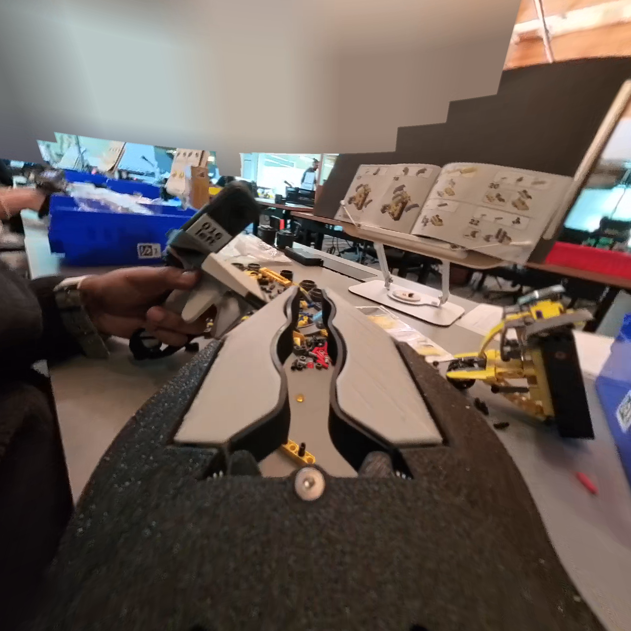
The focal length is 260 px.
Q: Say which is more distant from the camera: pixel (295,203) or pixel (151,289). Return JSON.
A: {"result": "pixel (295,203)"}
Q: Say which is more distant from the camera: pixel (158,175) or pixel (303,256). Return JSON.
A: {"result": "pixel (158,175)"}
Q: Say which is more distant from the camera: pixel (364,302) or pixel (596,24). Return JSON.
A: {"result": "pixel (596,24)"}
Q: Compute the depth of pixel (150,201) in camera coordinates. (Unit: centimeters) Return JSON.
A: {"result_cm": 69.7}
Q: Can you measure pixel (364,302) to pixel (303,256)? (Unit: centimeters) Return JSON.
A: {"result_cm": 28.2}
